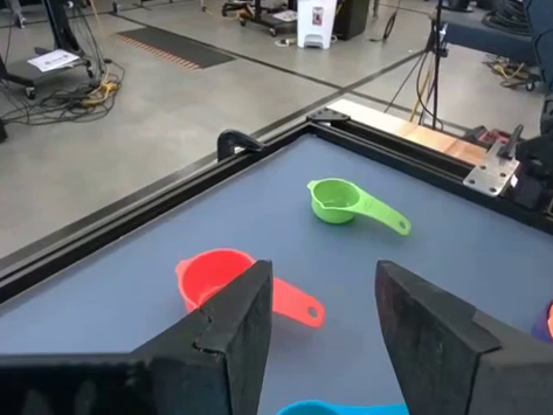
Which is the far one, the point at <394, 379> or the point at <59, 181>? the point at <59, 181>
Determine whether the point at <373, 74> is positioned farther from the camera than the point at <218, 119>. yes
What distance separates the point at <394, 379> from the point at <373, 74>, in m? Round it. approximately 3.4 metres
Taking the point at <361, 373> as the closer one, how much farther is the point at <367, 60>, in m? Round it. approximately 3.3 metres
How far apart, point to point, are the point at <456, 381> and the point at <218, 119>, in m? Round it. approximately 2.6 metres
